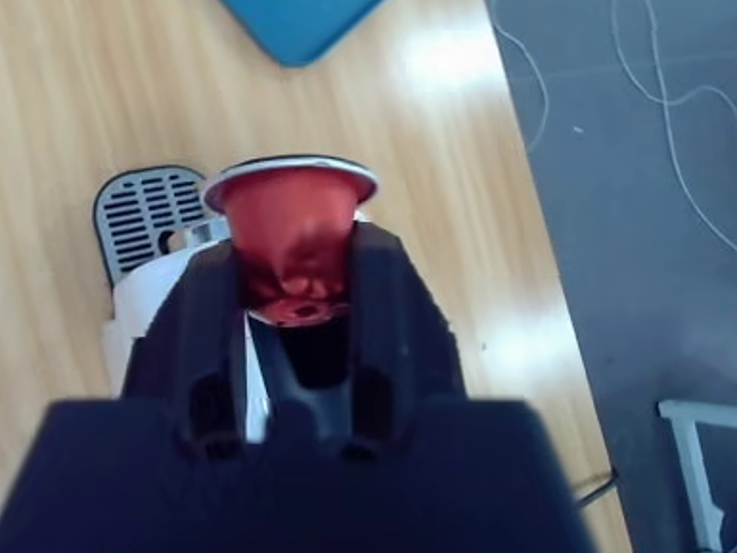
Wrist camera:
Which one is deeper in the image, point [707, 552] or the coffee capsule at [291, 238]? point [707, 552]
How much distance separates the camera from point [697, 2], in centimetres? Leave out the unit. 216.2
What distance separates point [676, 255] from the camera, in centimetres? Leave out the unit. 193.5
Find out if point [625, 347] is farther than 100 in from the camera No
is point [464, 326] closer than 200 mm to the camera No
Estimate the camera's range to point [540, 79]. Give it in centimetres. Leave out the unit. 172.4
